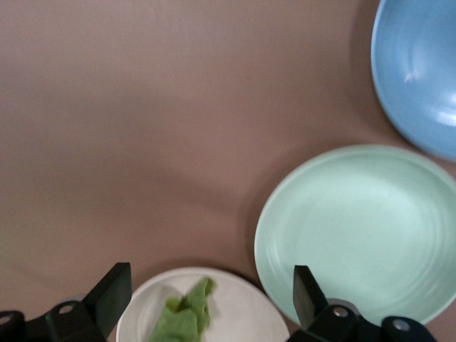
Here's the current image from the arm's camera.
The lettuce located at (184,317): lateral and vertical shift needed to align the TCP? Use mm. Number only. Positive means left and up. (40, -110)
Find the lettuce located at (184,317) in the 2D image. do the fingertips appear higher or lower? higher
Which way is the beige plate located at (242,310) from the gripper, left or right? right
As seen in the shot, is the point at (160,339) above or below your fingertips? below
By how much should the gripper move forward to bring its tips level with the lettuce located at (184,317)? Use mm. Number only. 133
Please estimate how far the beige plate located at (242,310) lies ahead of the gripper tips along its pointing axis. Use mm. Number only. 136
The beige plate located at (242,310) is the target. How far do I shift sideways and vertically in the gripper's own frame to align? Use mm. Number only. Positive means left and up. (-24, -103)
